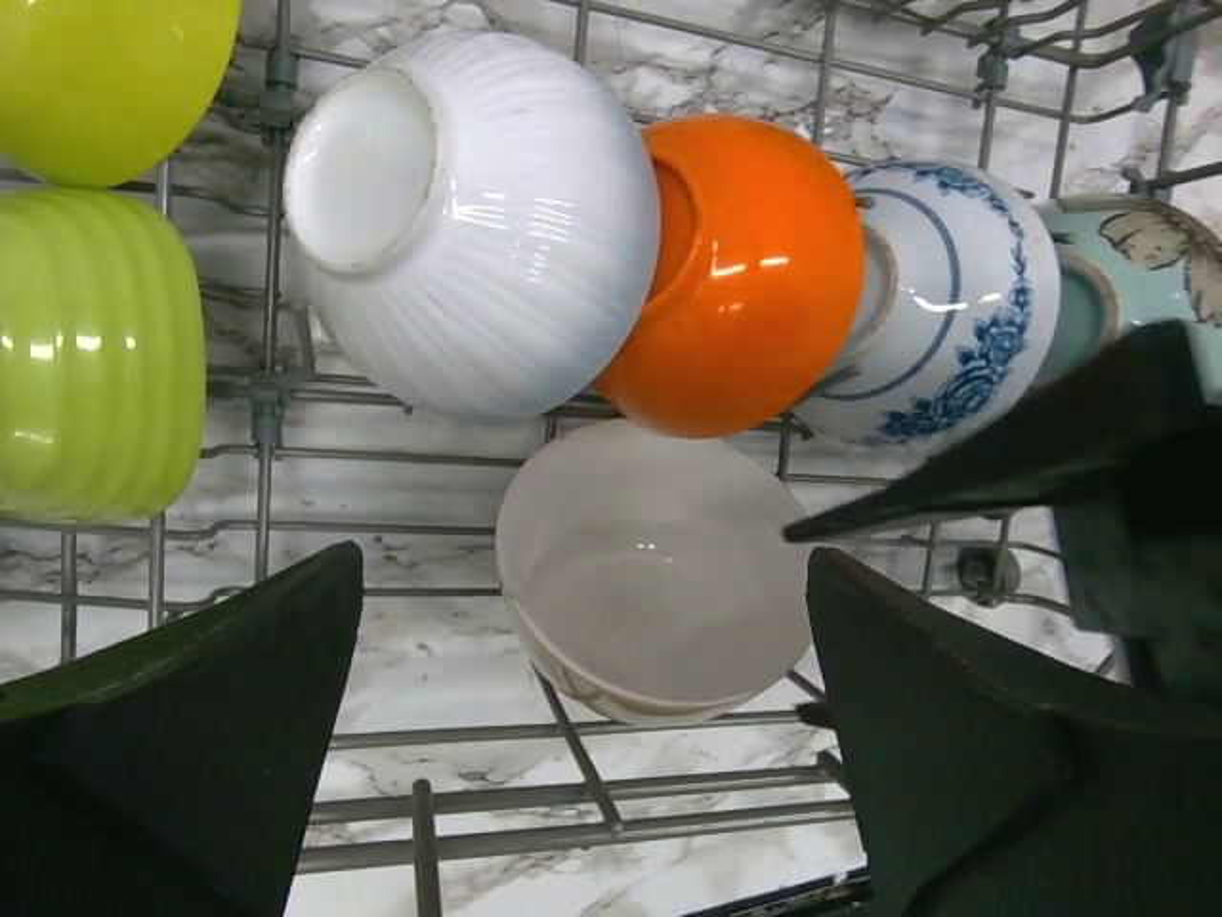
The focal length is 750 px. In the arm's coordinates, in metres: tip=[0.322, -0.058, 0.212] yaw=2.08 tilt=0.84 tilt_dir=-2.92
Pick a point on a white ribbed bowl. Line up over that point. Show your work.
White ribbed bowl: pixel (472, 211)
Going straight down, the gripper lands at: (500, 501)
Gap right in the image: about -0.015 m
Gap up in the image: about 0.080 m
Image right, in the arm's axes = (cos(yaw), sin(yaw)) = (cos(2.08), sin(2.08)) = (-0.487, 0.873)
Image up, in the arm's axes = (-sin(yaw), cos(yaw)) = (-0.873, -0.487)
Move = gap right * image right + gap up * image up = -0.015 * (-0.487, 0.873) + 0.080 * (-0.873, -0.487) = (-0.063, -0.052) m
Target = tip + move = (0.322, -0.058) + (-0.063, -0.052) = (0.259, -0.110) m
Length of the move = sqrt((-0.063)^2 + (-0.052)^2) = 0.082 m
Lined up before the move (within 0.02 m)? 0.082 >= 0.02, so no
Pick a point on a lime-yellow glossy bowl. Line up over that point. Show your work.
Lime-yellow glossy bowl: pixel (100, 291)
Going straight down, the gripper lands at: (500, 501)
Gap right in the image: about -0.107 m
Gap up in the image: about 0.062 m
Image right, in the arm's axes = (cos(yaw), sin(yaw)) = (cos(2.08), sin(2.08)) = (-0.487, 0.873)
Image up, in the arm's axes = (-sin(yaw), cos(yaw)) = (-0.873, -0.487)
Move = gap right * image right + gap up * image up = -0.107 * (-0.487, 0.873) + 0.062 * (-0.873, -0.487) = (-0.002, -0.124) m
Target = tip + move = (0.322, -0.058) + (-0.002, -0.124) = (0.320, -0.182) m
Length of the move = sqrt((-0.002)^2 + (-0.124)^2) = 0.124 m
Lined up before the move (within 0.02 m)? 0.124 >= 0.02, so no
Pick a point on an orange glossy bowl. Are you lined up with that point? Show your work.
Orange glossy bowl: pixel (745, 323)
Going straight down, the gripper lands at: (500, 501)
Gap right in the image: about 0.071 m
Gap up in the image: about 0.057 m
Image right, in the arm's axes = (cos(yaw), sin(yaw)) = (cos(2.08), sin(2.08)) = (-0.487, 0.873)
Image up, in the arm's axes = (-sin(yaw), cos(yaw)) = (-0.873, -0.487)
Move = gap right * image right + gap up * image up = 0.071 * (-0.487, 0.873) + 0.057 * (-0.873, -0.487) = (-0.084, 0.034) m
Target = tip + move = (0.322, -0.058) + (-0.084, 0.034) = (0.238, -0.024) m
Length of the move = sqrt((-0.084)^2 + 0.034^2) = 0.091 m
Lined up (within 0.02 m)? 0.091 >= 0.02, so no
